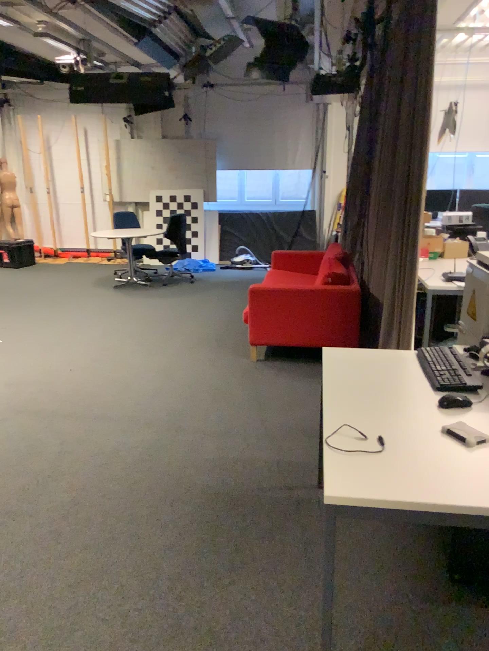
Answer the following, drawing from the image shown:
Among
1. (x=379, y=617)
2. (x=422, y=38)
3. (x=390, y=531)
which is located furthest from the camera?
(x=422, y=38)

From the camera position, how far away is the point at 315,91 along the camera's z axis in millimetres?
3928

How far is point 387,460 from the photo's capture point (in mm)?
1524

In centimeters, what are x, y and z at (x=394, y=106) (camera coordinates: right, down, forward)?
(98, -138, 351)

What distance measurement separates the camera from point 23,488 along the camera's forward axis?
2.67 m

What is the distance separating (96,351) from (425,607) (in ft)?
11.1

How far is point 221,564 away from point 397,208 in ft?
8.17

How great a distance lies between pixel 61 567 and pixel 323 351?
1.41 m

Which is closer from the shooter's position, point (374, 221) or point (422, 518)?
point (422, 518)

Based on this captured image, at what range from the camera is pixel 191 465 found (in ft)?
9.47

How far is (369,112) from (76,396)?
9.30ft

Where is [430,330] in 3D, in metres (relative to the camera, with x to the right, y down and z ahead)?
(1.46, 0.10, 4.21)

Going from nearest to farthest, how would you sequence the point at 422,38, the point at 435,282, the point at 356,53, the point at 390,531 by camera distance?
the point at 390,531, the point at 422,38, the point at 356,53, the point at 435,282

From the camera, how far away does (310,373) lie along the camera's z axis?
13.8 feet

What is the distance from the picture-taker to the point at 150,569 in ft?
6.95

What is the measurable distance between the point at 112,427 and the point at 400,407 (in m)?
2.01

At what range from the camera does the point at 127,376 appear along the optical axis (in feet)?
13.5

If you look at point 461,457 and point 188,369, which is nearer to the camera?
point 461,457

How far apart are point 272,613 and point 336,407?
771mm

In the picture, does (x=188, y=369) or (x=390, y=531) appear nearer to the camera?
(x=390, y=531)

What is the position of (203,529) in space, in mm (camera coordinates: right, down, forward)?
(-174, 924, 2365)

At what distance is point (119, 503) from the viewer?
8.35 ft

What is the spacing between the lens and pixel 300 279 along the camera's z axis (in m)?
4.44
